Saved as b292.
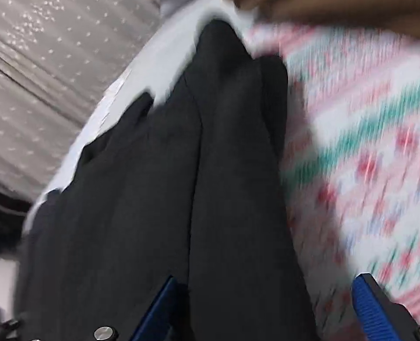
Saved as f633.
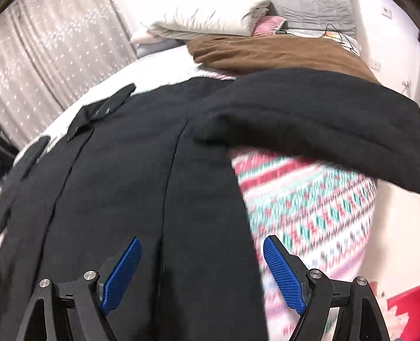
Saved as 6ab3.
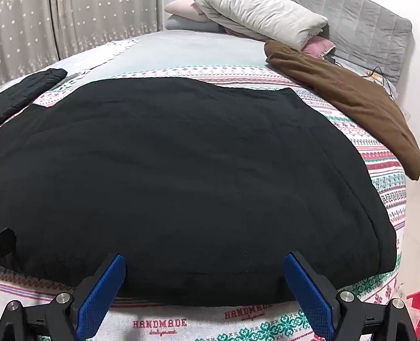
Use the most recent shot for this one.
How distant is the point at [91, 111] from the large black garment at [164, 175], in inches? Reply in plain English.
I'd say 6.6 inches.
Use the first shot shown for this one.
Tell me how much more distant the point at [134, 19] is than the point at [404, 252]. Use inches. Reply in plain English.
The gap is 71.9 inches.
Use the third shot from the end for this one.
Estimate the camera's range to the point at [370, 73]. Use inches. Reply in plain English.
Estimated at 6.4 inches.
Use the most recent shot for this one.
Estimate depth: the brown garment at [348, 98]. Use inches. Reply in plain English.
It's roughly 14.9 inches from the lens.
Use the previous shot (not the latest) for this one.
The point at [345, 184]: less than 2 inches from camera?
no
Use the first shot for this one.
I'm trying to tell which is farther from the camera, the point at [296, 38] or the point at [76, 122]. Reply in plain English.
The point at [76, 122], I'd say.
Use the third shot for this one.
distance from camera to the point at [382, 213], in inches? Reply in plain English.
5.5 inches from the camera.
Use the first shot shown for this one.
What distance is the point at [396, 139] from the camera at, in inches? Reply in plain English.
The point at [396, 139] sits about 4.9 inches away.
